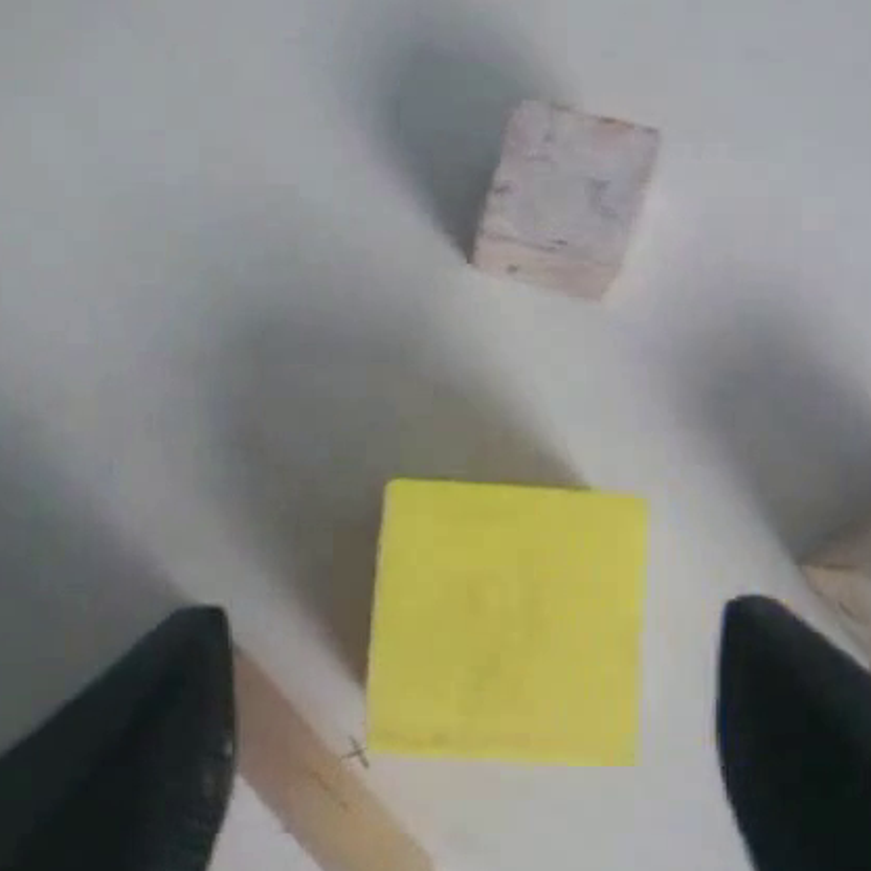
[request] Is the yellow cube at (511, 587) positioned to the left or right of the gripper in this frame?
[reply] Right.
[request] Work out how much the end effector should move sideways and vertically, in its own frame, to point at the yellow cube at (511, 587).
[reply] 10 millimetres to the right, then 48 millimetres down.
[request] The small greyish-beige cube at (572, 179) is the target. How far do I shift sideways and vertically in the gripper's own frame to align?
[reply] 28 millimetres to the right, then 32 millimetres up.
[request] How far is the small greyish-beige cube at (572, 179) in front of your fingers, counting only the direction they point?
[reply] 167 millimetres.
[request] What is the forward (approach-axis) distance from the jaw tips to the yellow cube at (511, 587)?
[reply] 99 millimetres.
